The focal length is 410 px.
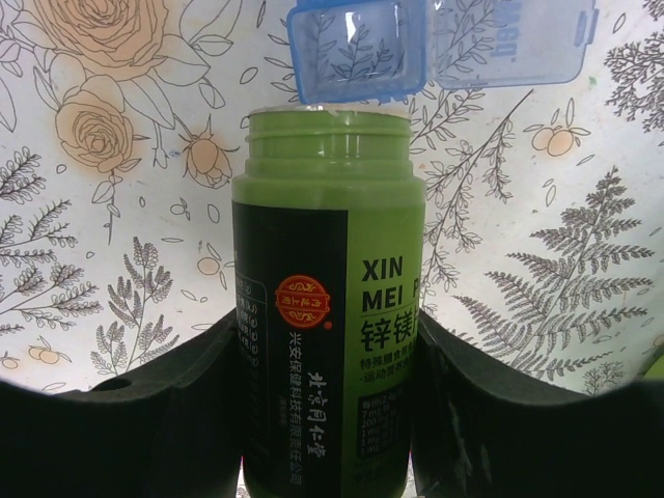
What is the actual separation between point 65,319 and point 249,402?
133 millimetres

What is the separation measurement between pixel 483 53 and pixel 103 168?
0.14m

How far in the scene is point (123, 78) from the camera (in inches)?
5.28

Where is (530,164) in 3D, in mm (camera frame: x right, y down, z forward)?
(77, -35, 158)

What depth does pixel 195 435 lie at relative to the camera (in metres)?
0.07

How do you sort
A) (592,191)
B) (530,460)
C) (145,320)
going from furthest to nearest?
(145,320) > (592,191) > (530,460)

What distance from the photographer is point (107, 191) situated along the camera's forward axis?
0.507ft

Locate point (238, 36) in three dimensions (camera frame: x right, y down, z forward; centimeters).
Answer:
(-3.0, -6.9, 13.0)

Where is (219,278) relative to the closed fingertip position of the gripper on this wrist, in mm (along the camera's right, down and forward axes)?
(-48, -8, 29)

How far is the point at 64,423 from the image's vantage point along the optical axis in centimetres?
4.3

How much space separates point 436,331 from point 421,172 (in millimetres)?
73

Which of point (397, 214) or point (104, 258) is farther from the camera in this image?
point (104, 258)

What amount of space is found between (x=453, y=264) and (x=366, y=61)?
0.305 feet

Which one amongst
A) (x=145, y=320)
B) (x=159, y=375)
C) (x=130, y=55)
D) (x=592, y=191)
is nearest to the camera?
(x=159, y=375)

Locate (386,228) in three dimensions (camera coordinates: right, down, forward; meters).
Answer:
(0.011, -0.005, 0.086)

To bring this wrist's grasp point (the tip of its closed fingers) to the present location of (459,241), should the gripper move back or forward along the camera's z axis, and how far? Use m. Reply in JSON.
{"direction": "forward", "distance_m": 0.026}

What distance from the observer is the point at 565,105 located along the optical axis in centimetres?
14.7

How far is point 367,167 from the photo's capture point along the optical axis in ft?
0.28

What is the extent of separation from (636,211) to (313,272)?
6.34 inches

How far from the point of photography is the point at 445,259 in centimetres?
18.0

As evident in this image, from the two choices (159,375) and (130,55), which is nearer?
(159,375)

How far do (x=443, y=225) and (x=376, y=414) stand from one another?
97 mm

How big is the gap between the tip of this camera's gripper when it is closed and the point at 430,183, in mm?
62

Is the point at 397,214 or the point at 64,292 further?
the point at 64,292

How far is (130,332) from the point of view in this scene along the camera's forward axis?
7.56 inches

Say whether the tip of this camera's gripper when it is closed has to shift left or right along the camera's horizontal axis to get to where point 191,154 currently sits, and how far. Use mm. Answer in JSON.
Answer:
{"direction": "left", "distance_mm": 50}

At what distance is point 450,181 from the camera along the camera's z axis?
0.525ft
